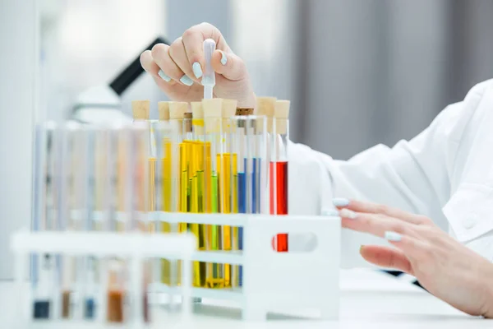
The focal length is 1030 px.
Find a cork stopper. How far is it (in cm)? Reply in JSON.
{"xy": [212, 114], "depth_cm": 88.5}
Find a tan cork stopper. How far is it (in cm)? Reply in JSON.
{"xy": [281, 116], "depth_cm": 92.5}
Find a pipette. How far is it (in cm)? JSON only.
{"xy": [209, 69], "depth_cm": 102.6}
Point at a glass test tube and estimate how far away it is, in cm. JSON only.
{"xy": [142, 195], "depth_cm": 69.9}
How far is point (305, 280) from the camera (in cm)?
85.6
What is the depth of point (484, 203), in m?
1.239
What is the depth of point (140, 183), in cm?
69.9
